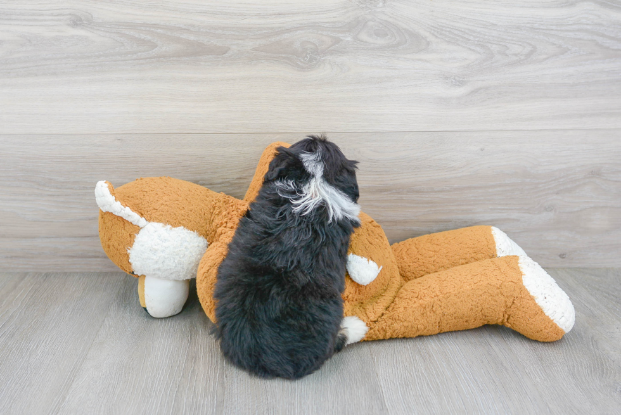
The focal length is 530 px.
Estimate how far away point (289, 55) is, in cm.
73.6
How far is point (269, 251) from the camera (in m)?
0.607
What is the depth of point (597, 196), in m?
0.826
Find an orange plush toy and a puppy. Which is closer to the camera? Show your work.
Orange plush toy: at (372, 279), depth ~ 66.8 cm
Puppy: at (290, 265), depth ~ 60.3 cm
Depths: 60.3 < 66.8
Answer: puppy
